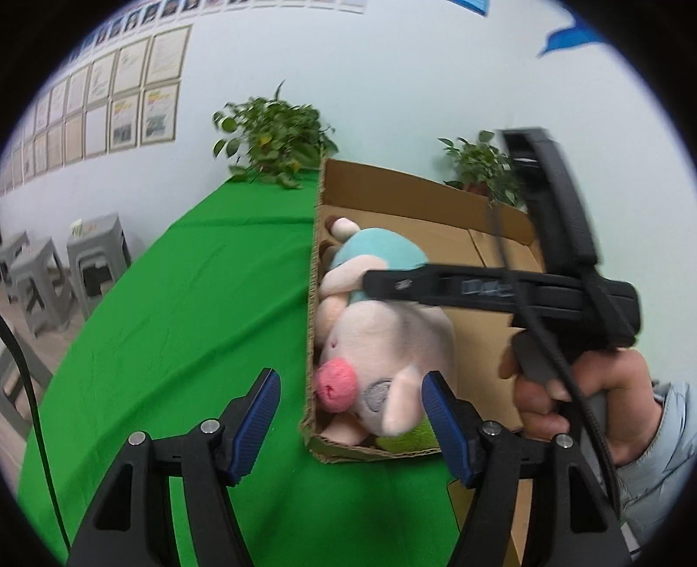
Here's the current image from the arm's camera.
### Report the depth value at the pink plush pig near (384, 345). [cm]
About 14.9 centimeters.

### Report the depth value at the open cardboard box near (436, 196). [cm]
About 40.6 centimeters.

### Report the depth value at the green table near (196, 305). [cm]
About 29.7 centimeters.

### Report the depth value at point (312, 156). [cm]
About 86.4 centimeters.

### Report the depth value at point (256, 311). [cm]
About 30.9 centimeters.

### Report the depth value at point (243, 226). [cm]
About 50.2 centimeters.

